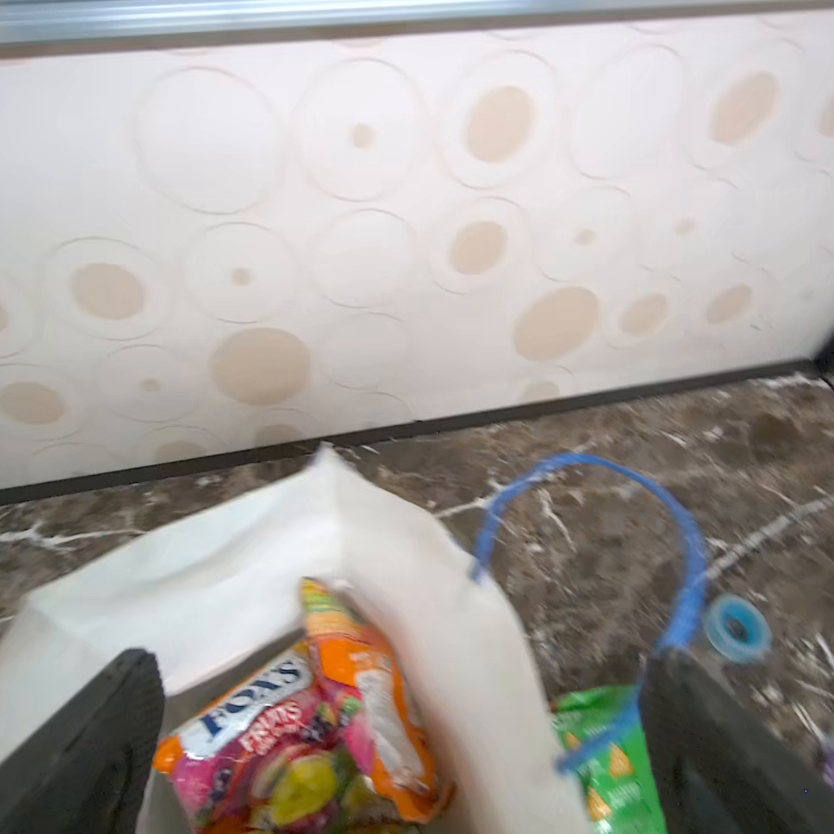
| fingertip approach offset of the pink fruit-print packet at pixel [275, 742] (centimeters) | 15 |
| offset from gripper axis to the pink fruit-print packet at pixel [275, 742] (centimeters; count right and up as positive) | (-8, -28) |
